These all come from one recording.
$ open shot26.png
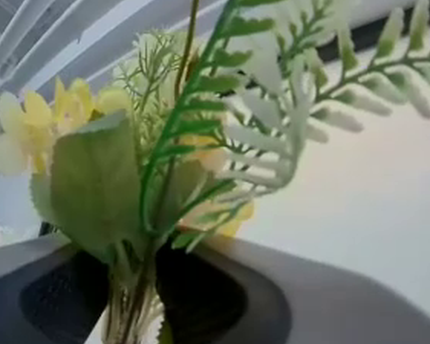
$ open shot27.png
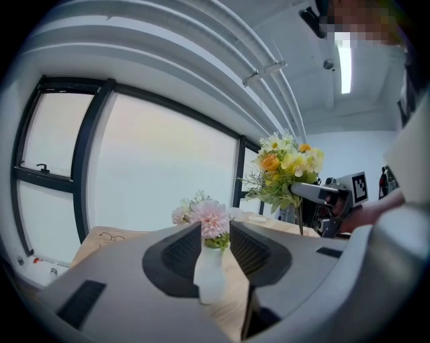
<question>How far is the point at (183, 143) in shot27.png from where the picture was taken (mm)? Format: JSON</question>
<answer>{"answer_mm": 959}</answer>
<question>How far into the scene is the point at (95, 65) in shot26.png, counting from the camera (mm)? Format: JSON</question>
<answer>{"answer_mm": 1066}</answer>
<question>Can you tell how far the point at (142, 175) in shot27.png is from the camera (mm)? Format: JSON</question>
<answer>{"answer_mm": 742}</answer>
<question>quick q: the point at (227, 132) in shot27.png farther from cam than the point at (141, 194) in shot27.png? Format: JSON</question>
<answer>{"answer": true}</answer>
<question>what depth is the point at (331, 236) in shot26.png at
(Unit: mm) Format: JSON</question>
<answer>{"answer_mm": 765}</answer>
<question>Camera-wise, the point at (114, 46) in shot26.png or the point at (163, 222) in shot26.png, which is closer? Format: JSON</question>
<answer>{"answer": "point at (163, 222) in shot26.png"}</answer>
